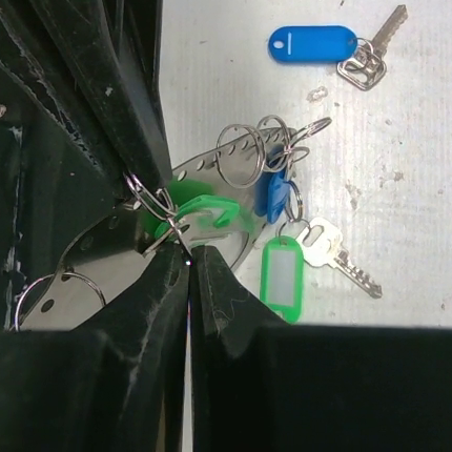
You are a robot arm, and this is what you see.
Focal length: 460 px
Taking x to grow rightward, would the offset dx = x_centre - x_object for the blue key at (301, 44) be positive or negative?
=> negative
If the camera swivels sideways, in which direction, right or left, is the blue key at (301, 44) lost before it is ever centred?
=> left
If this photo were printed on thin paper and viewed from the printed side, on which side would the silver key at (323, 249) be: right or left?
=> right
